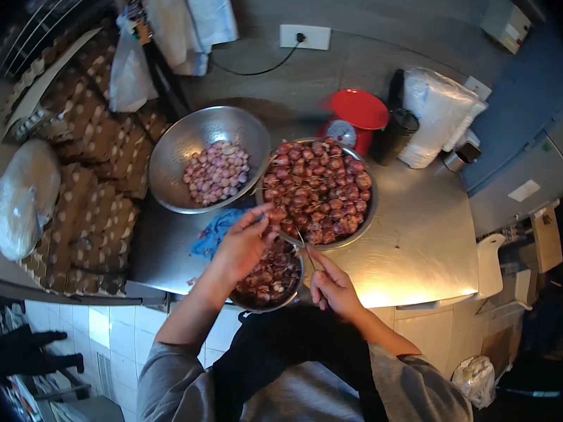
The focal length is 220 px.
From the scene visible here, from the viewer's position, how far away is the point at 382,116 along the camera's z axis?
0.52 metres

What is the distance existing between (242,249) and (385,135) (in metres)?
0.52

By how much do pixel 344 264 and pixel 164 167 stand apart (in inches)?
22.72

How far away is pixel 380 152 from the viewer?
61.3 centimetres

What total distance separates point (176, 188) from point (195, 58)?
1.224 ft

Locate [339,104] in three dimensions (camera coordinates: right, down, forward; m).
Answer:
(0.158, -0.294, 0.529)

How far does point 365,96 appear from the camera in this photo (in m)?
0.52

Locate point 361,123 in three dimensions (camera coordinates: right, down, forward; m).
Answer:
(0.220, -0.243, 0.533)

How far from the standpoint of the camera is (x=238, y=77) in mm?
542

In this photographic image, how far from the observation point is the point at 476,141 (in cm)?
48.5

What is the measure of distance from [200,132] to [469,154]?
93.1 centimetres

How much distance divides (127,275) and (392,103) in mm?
977

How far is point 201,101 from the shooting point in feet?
2.04

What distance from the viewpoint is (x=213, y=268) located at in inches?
12.42

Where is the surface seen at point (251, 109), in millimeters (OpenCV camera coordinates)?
(-101, -345, 674)

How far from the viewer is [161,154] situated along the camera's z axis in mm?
535

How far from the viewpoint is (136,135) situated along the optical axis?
0.51m
